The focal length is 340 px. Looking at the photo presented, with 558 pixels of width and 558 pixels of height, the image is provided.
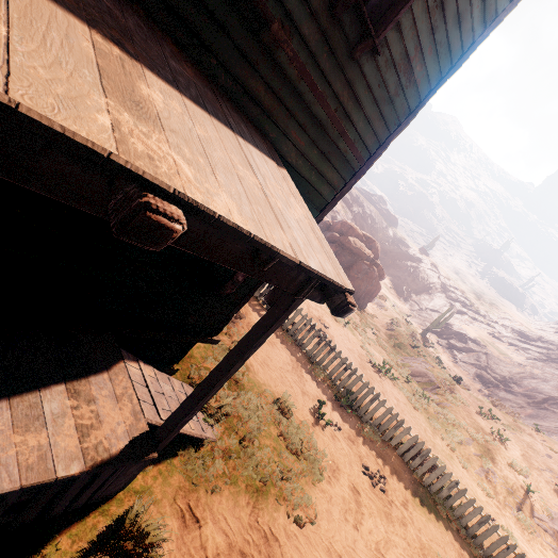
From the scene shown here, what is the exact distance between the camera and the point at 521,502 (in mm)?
13093

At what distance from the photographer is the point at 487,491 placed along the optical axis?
41.9ft

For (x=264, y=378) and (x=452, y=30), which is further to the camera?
(x=264, y=378)

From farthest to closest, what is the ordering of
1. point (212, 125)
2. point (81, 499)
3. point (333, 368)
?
1. point (333, 368)
2. point (81, 499)
3. point (212, 125)

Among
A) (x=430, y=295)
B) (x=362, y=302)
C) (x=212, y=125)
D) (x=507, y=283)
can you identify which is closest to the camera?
(x=212, y=125)

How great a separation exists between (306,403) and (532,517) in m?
11.7

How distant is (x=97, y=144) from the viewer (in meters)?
1.11

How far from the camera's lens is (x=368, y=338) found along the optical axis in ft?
71.4

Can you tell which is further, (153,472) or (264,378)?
(264,378)

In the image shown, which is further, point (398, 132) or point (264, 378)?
point (264, 378)

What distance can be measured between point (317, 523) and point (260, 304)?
7.69 metres

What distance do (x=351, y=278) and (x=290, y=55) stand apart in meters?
24.8

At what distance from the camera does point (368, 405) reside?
1054cm

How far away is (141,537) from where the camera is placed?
3.77 metres

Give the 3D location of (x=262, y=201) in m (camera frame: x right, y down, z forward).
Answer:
(-0.10, -0.51, 2.25)

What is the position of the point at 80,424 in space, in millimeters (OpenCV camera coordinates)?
(-1908, 1404, 3431)

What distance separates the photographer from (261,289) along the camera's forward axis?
12.8m

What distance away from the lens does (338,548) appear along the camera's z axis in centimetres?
577

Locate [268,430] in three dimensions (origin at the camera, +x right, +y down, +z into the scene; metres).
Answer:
(-0.18, 3.08, 6.97)

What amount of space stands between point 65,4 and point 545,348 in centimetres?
6026

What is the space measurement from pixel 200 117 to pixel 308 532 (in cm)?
627

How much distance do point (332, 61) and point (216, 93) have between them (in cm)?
164

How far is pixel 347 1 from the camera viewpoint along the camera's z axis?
344cm
